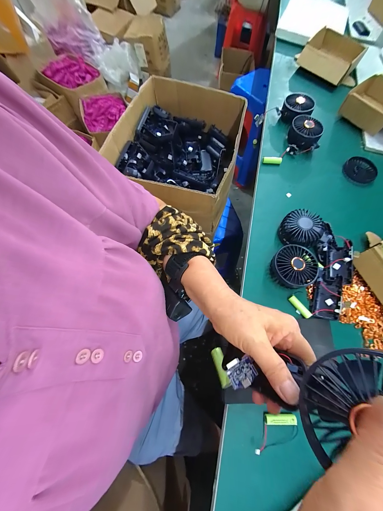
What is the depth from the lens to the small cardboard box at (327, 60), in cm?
63.9
